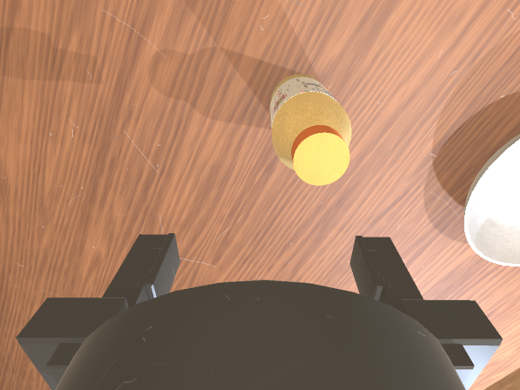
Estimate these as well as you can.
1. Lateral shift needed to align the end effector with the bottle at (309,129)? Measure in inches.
0.9 to the right
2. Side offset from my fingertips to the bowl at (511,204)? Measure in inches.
10.1 to the right
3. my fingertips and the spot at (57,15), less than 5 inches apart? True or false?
false
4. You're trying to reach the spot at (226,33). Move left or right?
left
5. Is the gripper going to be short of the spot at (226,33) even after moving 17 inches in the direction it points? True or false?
false
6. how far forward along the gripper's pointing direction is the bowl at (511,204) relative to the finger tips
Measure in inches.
7.2
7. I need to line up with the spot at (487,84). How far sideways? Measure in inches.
7.4 to the right
